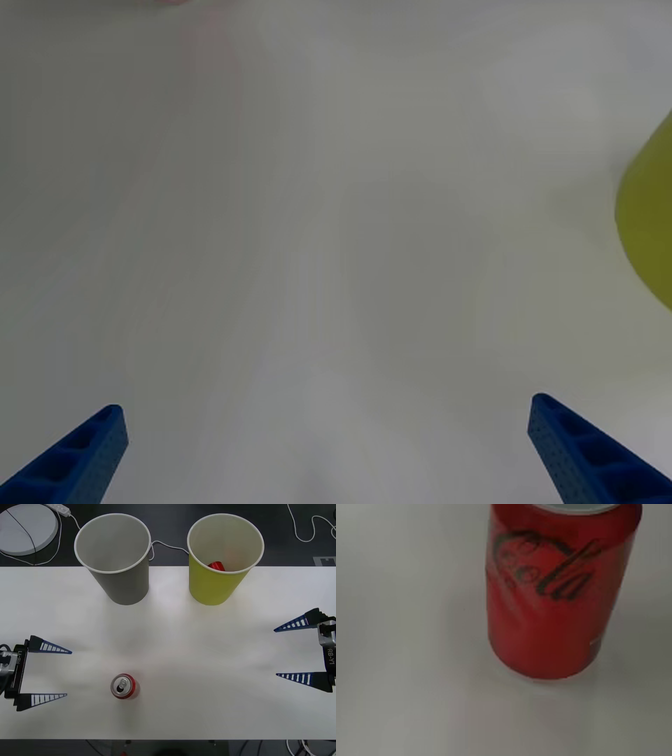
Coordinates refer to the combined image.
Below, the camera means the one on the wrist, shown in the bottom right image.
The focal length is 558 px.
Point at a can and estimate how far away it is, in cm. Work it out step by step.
Location: (560, 561)
Edge pixels: (489, 535), (623, 574)
Size in pixels = sqrt((623 - 489)^2 + (574 - 535)^2) = 140 px
True size ≈ 6.3 cm
Depth = focal length * true size / size in pixels = 558 * 6.3 / 140 = 25.1 cm
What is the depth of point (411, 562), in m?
0.366
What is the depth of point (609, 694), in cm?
30.7
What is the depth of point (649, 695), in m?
0.307
